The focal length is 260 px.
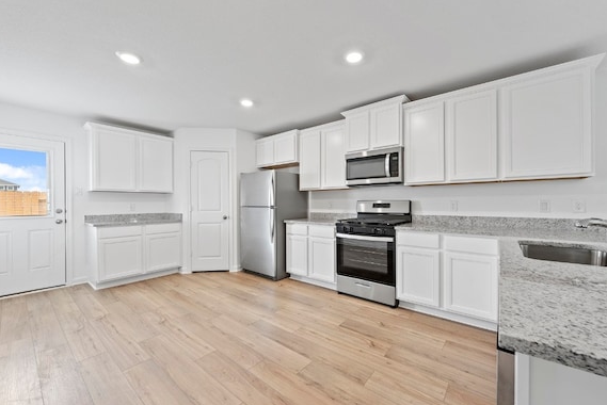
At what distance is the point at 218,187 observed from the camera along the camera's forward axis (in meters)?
4.31

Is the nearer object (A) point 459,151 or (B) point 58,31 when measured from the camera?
(B) point 58,31

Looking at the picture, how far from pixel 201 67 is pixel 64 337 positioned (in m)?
2.64

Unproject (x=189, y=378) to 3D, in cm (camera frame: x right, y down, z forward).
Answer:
(-75, 117, 172)

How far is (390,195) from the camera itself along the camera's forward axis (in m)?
3.32

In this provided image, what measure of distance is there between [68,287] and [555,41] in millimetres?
5889

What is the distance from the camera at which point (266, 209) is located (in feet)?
12.7

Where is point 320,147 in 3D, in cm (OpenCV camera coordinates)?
(25, -77, 368)

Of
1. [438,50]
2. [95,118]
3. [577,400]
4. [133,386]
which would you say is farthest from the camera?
[95,118]

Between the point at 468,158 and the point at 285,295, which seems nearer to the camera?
the point at 468,158

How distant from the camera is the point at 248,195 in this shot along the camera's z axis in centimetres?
412

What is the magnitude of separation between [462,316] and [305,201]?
2.63 m

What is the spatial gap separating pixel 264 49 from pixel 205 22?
1.52ft

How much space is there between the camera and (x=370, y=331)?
224 cm

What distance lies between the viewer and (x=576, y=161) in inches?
78.3

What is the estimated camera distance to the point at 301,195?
165 inches

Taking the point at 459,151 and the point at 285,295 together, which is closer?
the point at 459,151

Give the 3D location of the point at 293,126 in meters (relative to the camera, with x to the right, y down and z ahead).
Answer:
(-0.14, -1.22, 4.21)

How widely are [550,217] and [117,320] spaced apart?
4.22 meters

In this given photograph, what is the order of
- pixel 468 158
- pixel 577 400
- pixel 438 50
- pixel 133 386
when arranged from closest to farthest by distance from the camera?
pixel 577 400 → pixel 133 386 → pixel 438 50 → pixel 468 158

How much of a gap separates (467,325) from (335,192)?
2.31m

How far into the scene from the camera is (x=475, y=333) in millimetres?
2175

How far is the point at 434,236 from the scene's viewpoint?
2463mm
